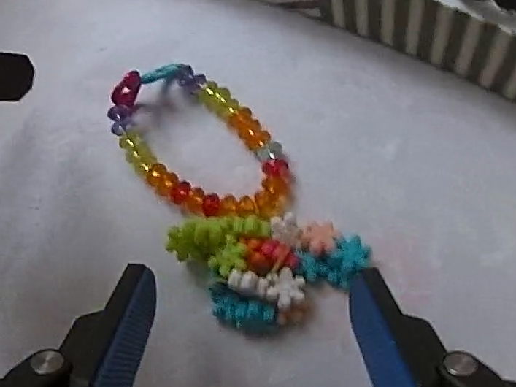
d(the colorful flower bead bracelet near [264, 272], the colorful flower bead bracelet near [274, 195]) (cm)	3
